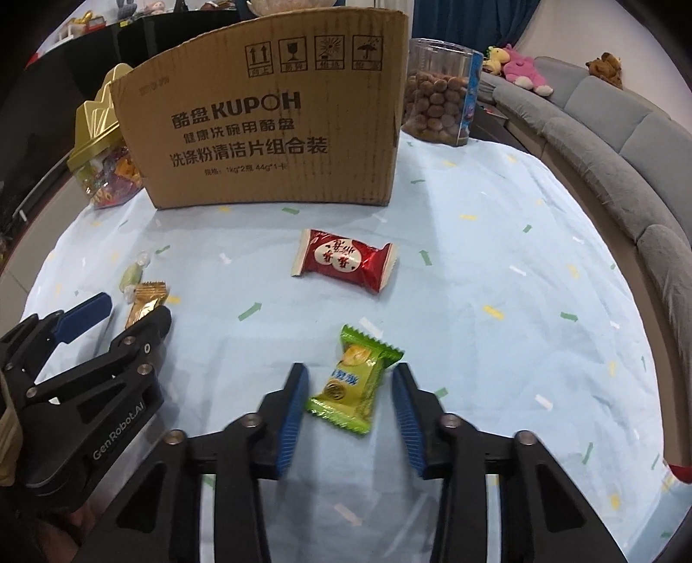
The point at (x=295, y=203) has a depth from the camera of 8.1 in.
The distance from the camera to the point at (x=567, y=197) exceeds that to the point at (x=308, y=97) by 4.2 in.
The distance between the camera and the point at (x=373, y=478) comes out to 3.8 in.
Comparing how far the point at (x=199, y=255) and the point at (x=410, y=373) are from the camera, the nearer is the point at (x=410, y=373).
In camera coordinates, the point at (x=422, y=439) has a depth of 2.8 in.
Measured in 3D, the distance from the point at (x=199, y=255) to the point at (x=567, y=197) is 15.9 in.
